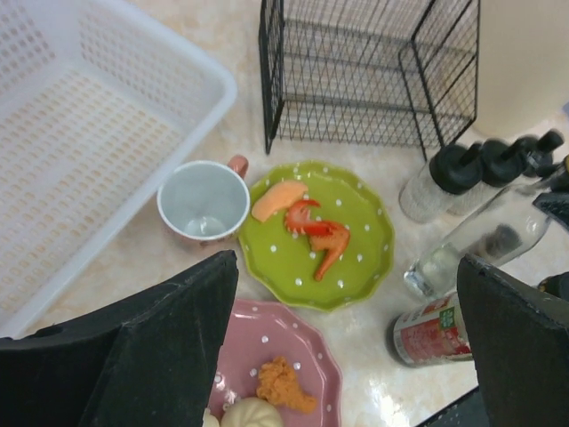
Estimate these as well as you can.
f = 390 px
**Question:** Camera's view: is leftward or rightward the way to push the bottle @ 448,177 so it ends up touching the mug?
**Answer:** leftward

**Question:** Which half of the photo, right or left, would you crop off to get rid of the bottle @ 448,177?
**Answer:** right

